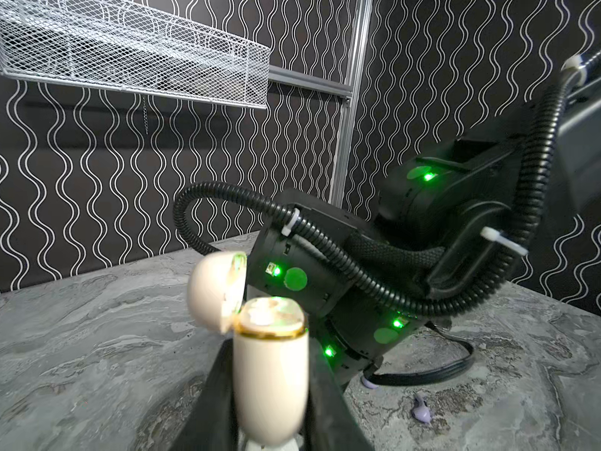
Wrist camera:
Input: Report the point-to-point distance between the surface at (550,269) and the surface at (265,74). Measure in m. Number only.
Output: 0.734
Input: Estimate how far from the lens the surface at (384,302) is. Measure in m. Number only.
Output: 0.158
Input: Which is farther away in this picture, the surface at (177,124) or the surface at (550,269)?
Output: surface at (550,269)
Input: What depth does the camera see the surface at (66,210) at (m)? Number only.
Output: 0.421
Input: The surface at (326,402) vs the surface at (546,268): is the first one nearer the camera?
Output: Yes.
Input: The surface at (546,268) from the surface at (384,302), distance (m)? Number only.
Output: 0.683
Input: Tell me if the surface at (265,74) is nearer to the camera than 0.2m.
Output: No.
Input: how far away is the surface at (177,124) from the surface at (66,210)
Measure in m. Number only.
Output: 0.262
